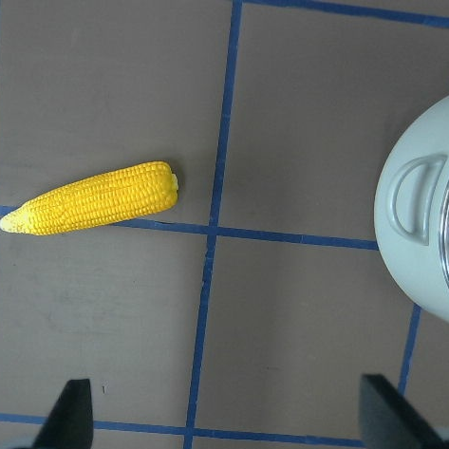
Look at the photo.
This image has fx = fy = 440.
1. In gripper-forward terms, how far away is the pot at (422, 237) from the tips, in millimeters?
Estimated 196 millimeters.
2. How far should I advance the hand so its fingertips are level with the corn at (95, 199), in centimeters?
Close to 26.7 centimeters.
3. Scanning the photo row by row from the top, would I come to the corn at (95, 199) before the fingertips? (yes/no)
Yes.
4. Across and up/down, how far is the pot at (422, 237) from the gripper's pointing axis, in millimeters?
It's 177 millimeters right and 30 millimeters up in the gripper's frame.
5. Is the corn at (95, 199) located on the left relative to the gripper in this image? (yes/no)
Yes.
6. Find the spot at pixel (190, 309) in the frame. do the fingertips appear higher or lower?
The fingertips are lower in the frame.
